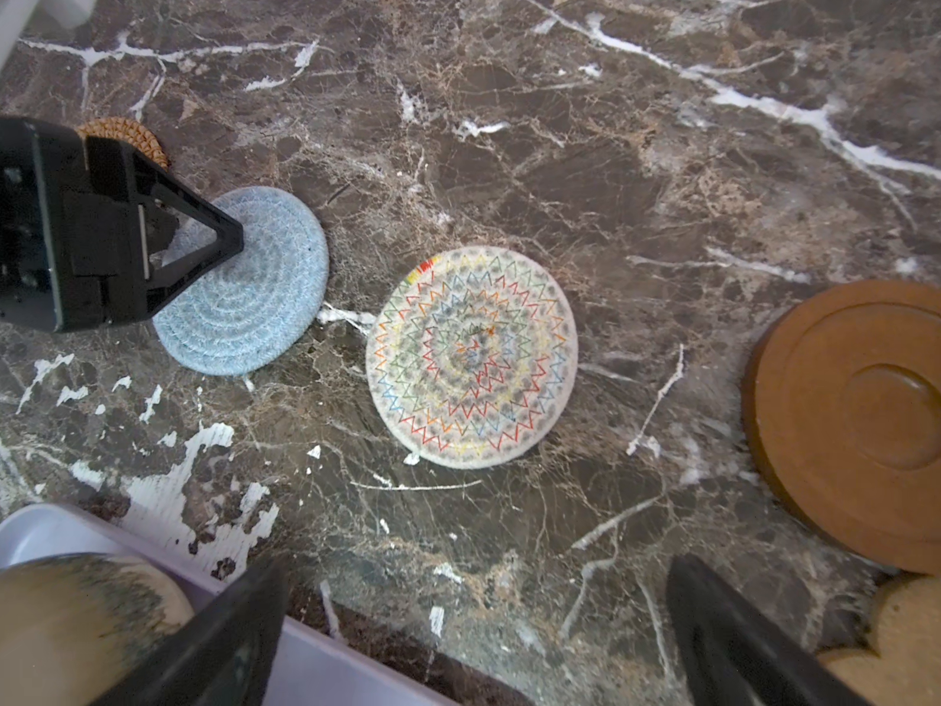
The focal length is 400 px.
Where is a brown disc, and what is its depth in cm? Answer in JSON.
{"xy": [893, 391], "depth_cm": 16.7}
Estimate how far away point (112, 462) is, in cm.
22.3
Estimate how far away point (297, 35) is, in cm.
26.6
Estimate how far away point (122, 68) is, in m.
0.285
